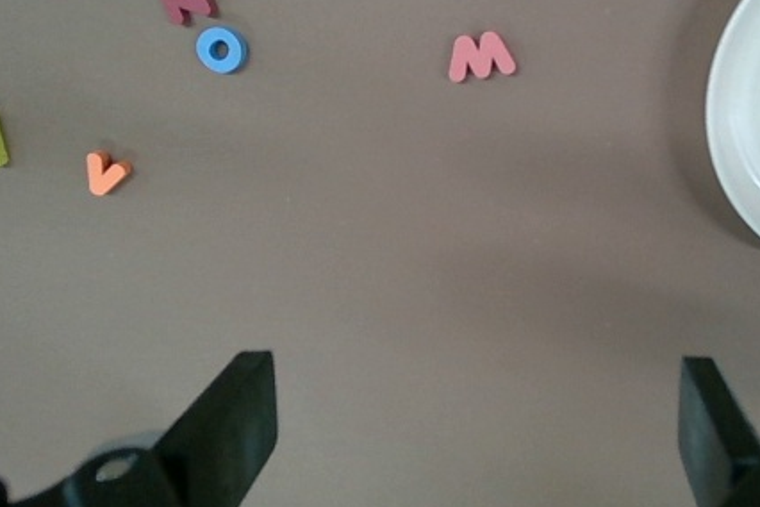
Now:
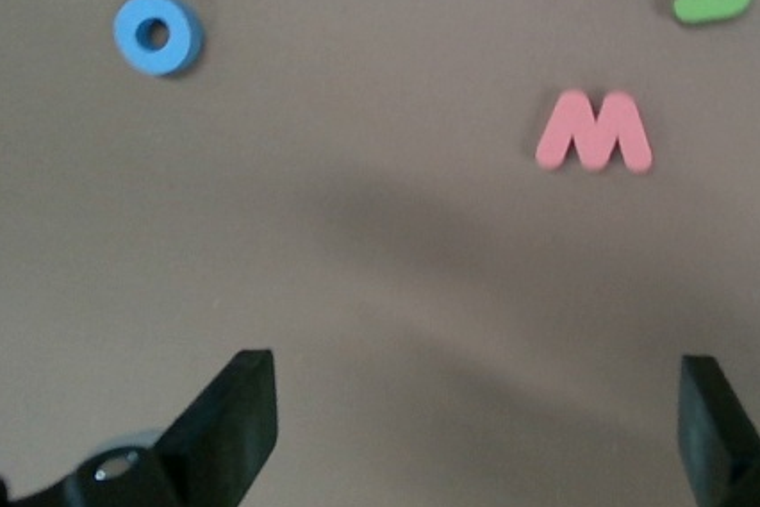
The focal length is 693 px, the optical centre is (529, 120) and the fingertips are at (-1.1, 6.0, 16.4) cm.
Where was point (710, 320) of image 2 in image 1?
[574, 153]
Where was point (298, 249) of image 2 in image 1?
[328, 157]
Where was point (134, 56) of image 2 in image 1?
[211, 64]
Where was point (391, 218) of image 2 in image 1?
[376, 129]
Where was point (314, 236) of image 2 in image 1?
[336, 148]
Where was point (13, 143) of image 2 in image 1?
[152, 129]
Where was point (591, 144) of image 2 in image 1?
[478, 64]
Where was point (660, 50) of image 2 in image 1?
[507, 2]
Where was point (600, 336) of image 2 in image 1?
[511, 176]
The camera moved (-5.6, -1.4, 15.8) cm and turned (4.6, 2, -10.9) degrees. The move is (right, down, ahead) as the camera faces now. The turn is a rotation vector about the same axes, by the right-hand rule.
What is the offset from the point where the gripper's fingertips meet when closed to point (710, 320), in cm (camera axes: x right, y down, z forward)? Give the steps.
In image 1: (574, 153)
Lens distortion: small
Corrected for the turn = (574, 153) rotated by (-4.6, -2, 10.9) degrees = (538, 214)
Parallax in x = 538 - 710 = -172 px
Pixels from centre = 538 - 529 = 9 px
Depth = (focal length * move right - pixels from centre * move ahead) / parallax = (693 * (-5.6) - 9 * 15.8) / (-172) = (-3880.8 - 142.2) / (-172) = -4023 / (-172) = 23.4 cm
Right of the camera = (x - centre x) * depth / focal length = (710 - 529) * 23.4 / 693 = 6.1 cm
Down from the camera = (y - centre y) * depth / focal length = (320 - 120) * 23.4 / 693 = 6.8 cm
From the fingertips = (right, down, depth) - fingertips = (6.1, 6.8, 23.4) - (-1.1, 6.0, 16.4) = (7.2, 0.8, 7.0) cm
Between the fingers? no
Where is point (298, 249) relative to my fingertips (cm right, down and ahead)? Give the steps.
In image 1: (328, 157)
Lens distortion: small
Corrected for the turn = (328, 157) rotated by (-4.6, -2, 10.9) degrees = (292, 172)
Parallax in y = 172 - 249 = -77 px
Pixels from centre = 172 - 120 = 52 px
Depth = (focal length * move down - pixels from centre * move ahead) / parallax = (693 * (-1.4) - 52 * 15.8) / (-77) = (-970.2 - 821.6) / (-77) = -1791.8 / (-77) = 23.3 cm
Right of the camera = (x - centre x) * depth / focal length = (298 - 529) * 23.3 / 693 = -7.8 cm
Down from the camera = (y - centre y) * depth / focal length = (249 - 120) * 23.3 / 693 = 4.3 cm
From the fingertips = (right, down, depth) - fingertips = (-7.8, 4.3, 23.3) - (-1.1, 6.0, 16.4) = (-6.7, -1.7, 6.9) cm
Between the fingers? no
